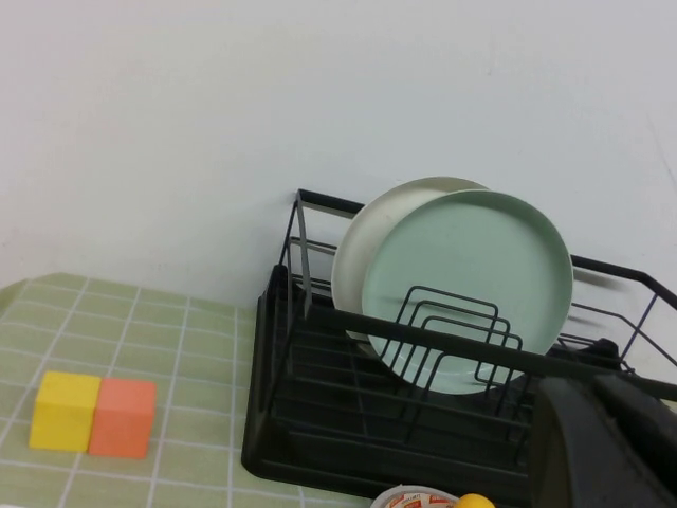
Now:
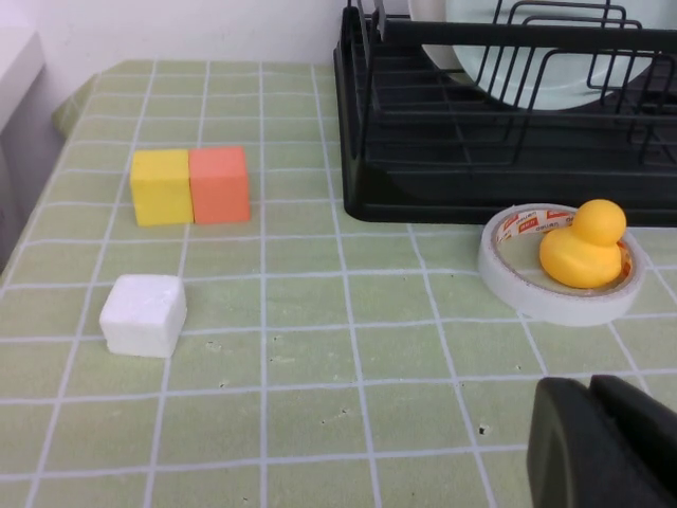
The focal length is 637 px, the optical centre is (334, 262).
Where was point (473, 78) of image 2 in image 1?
[378, 353]
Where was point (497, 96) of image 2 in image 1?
[398, 373]
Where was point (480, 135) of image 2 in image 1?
[379, 408]
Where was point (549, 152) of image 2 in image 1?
[438, 435]
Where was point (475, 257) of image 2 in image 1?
out of view
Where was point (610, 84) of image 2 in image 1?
[495, 380]
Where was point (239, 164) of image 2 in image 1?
[149, 401]
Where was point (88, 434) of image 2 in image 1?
out of view
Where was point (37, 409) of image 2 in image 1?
out of view
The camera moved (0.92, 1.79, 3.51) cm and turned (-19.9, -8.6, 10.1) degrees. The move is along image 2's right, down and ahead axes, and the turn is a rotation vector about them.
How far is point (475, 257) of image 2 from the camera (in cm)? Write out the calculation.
Same point in image 1: out of view, so can't triangulate
Depth by eye: about 42.1 cm
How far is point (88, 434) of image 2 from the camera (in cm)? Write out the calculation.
Same point in image 1: out of view, so can't triangulate
Depth by eye: about 30.4 cm
